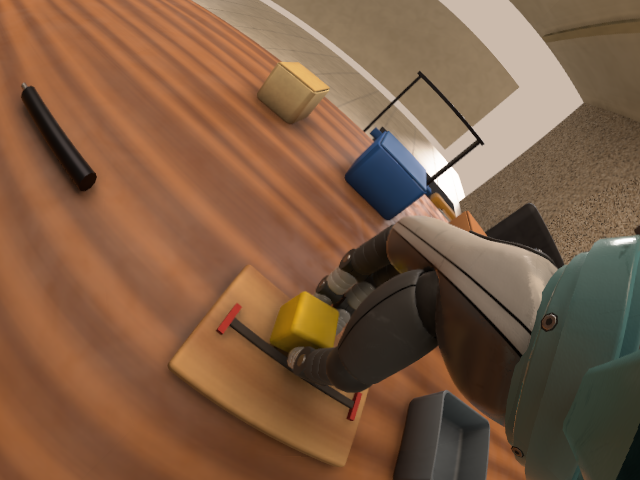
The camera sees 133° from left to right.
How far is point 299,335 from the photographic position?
0.475 ft

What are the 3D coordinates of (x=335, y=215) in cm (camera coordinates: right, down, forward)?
(1.7, -2.7, 30.4)

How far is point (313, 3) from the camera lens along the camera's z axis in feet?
19.17

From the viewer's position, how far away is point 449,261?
0.08 metres

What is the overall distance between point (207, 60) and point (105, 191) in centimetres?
29.0

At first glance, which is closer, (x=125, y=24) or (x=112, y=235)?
(x=112, y=235)

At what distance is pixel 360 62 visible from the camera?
655.1 cm

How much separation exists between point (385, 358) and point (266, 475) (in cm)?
11.8

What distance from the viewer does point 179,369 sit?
0.12 metres

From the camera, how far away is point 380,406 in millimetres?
198

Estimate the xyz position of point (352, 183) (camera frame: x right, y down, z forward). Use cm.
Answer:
(4.3, -7.4, 35.6)

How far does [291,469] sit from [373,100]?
5.22 meters

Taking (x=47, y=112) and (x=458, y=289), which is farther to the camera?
(x=47, y=112)

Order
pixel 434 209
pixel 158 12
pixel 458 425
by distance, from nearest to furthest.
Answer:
pixel 458 425
pixel 158 12
pixel 434 209

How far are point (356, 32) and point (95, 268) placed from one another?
8332mm

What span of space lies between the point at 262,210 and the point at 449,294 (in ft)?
0.64

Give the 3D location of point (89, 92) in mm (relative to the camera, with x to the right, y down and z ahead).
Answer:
(-218, -139, 169)

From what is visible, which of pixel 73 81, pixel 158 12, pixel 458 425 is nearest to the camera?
pixel 73 81

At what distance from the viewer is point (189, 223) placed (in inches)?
7.22

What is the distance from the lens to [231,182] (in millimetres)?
231

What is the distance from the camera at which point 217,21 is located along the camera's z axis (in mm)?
446

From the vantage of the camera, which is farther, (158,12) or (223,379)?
(158,12)

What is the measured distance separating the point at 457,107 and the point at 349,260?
26.613 ft
